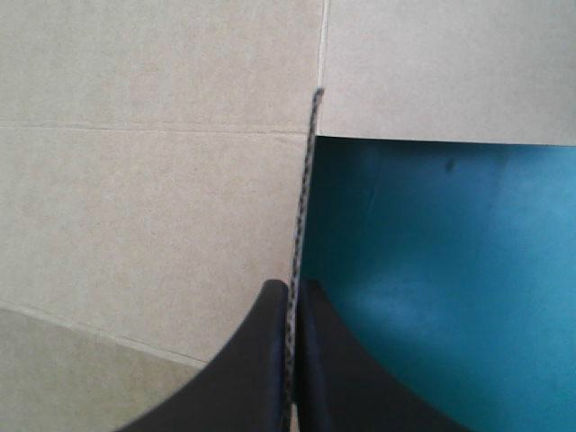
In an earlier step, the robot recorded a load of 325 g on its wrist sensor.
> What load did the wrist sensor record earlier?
The wrist sensor recorded a load of 325 g.
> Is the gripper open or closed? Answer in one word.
Closed
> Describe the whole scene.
Tan cardboard panels with visible creases fill the left side and the top of the view. A smooth blue-teal surface shows at the lower right. A dark, narrow gripper reaches up from the bottom edge through the middle of the photo.
> checking depth order, the spot at (314,184) or the spot at (320,377) nearer the camera? Tell me briefly.
It looks like the spot at (320,377) is nearer.
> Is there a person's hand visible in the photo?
No, there is no person's hand in view.
